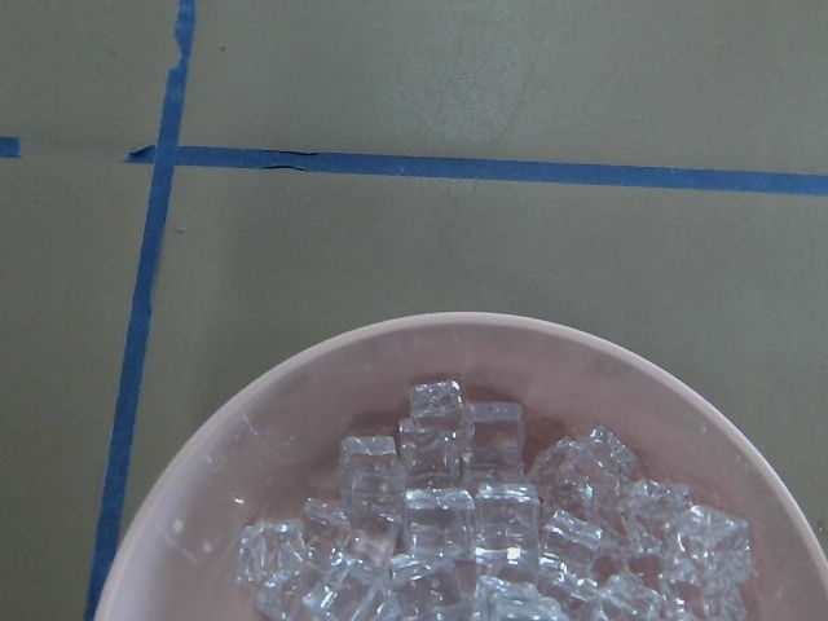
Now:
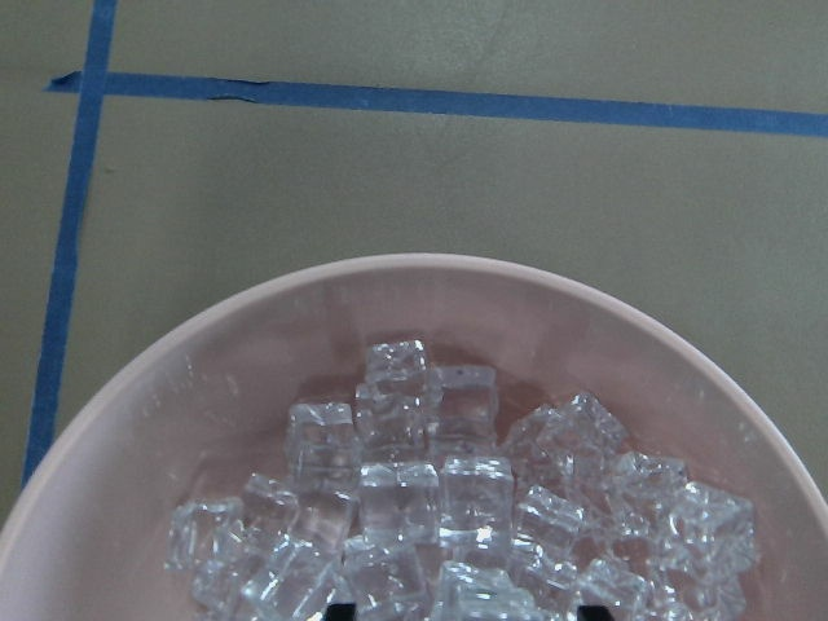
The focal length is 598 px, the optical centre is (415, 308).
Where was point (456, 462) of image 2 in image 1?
[488, 488]
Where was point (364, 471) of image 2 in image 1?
[408, 496]
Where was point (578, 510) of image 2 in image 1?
[598, 531]
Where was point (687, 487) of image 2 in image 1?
[692, 509]
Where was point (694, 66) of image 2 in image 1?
[693, 134]
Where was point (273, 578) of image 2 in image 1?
[328, 592]
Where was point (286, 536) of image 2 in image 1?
[340, 554]
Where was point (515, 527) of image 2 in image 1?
[542, 546]
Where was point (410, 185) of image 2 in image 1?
[442, 242]
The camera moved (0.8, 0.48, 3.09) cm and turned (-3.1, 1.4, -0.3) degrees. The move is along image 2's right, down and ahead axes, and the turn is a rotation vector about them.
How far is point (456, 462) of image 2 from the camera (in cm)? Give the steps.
In image 1: (488, 488)
Lens distortion: small
Corrected for the turn = (488, 488) rotated by (3.1, -1.4, 0.3) degrees = (471, 453)
Parallax in x = 471 - 456 = 15 px
Pixels from centre = 471 - 415 = 56 px
Depth = (focal length × move right - pixels from centre × move ahead) / parallax = (598 × 0.8 - 56 × 3.09) / 15 = (478.4 - 173.04) / 15 = 305.36 / 15 = 20.4 cm
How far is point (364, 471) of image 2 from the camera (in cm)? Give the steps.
In image 1: (408, 496)
Lens distortion: small
Corrected for the turn = (408, 496) rotated by (3.1, -1.4, 0.3) degrees = (393, 461)
Parallax in x = 393 - 364 = 29 px
Pixels from centre = 393 - 415 = -22 px
Depth = (focal length × move right - pixels from centre × move ahead) / parallax = (598 × 0.8 - (-22) × 3.09) / 29 = (478.4 - (-67.98)) / 29 = 546.38 / 29 = 18.8 cm
